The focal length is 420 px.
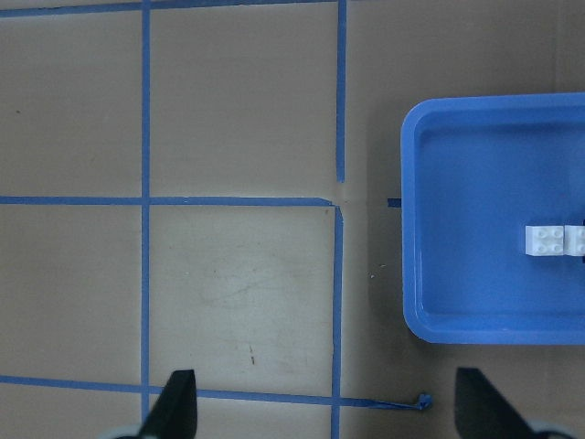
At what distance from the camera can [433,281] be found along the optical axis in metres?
0.491

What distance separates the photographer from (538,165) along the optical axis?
475 millimetres

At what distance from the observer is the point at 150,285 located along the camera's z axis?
0.533 meters

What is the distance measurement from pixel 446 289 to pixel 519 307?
0.083m

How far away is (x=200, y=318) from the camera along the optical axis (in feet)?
1.728

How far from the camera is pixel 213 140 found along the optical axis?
0.519 metres

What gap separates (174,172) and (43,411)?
360 mm

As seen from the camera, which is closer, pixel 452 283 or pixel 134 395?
pixel 452 283

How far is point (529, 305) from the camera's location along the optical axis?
0.480 metres

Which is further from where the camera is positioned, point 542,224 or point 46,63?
point 46,63

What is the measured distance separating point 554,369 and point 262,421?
0.346 m

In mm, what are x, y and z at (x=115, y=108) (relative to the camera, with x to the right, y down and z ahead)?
(-225, -142, 532)

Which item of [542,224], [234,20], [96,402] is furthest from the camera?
[96,402]

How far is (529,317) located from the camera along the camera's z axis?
47.9 cm

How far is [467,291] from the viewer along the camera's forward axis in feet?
1.599

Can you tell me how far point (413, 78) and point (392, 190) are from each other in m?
0.132

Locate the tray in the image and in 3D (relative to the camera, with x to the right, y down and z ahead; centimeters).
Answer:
[440, 182], at (16.7, -4.5, 48.7)

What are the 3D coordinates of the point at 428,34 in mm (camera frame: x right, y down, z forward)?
(153, -215, 487)
